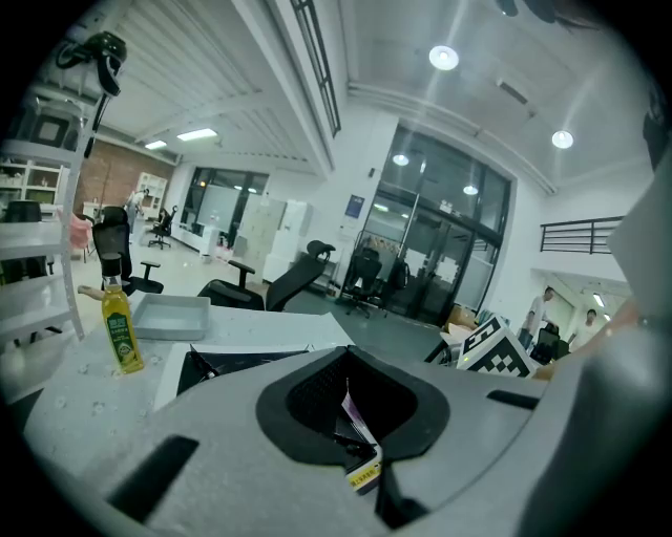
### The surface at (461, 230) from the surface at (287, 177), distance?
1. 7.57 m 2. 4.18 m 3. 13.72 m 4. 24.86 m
2

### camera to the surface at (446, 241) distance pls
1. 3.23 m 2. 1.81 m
1

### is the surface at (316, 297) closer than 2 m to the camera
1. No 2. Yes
1

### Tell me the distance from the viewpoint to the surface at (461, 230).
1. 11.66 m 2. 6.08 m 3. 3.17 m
3

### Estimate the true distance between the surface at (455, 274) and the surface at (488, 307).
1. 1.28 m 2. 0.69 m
1

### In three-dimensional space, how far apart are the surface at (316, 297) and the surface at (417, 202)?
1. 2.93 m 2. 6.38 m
1

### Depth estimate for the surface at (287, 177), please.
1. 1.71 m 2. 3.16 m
2

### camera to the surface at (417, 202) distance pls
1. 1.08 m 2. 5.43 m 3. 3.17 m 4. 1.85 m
3

